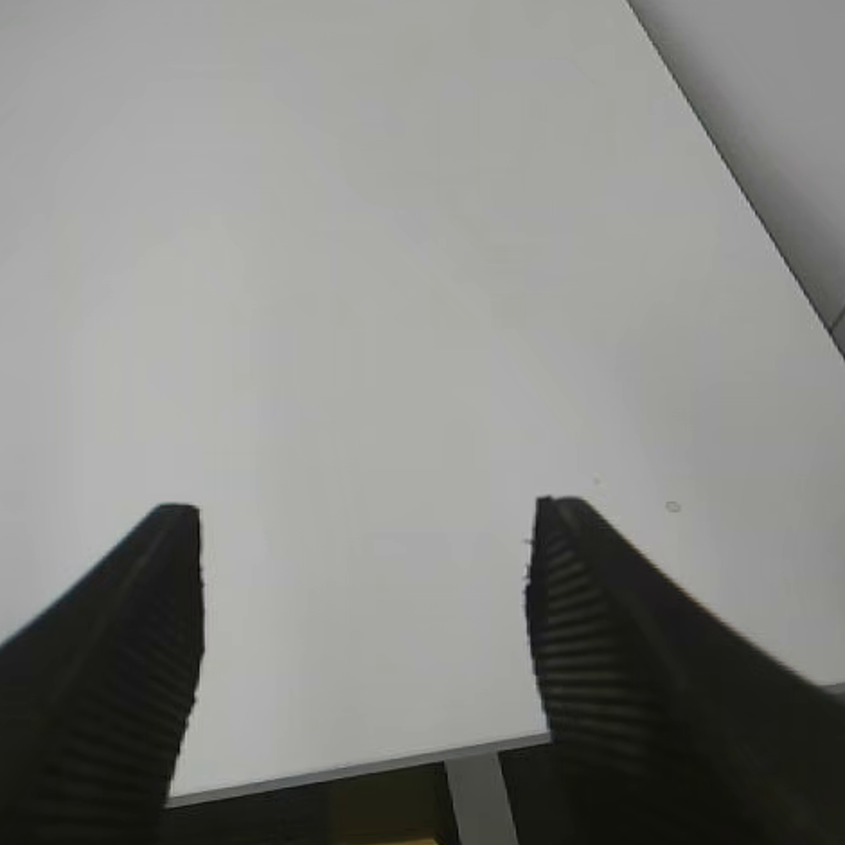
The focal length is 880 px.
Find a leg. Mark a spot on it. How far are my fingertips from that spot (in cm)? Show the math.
Where the fingertips would meet: pixel (371, 566), depth ~ 12.1 cm
Leg: pixel (473, 800), depth ~ 39.3 cm
Forward = object depth - fingertip depth = 39.3 - 12.1 = 27.2 cm
Right of the fingertips ~ 4.2 cm
Down from the fingertips ~ 16.0 cm
Straight-line distance = sqrt(forward**2 + right**2 + down**2) = sqrt(27.2**2 + 4.2**2 + 16.0**2) = 31.8 cm
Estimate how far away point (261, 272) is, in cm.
45.9
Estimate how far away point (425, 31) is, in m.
0.586
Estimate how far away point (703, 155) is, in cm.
52.3
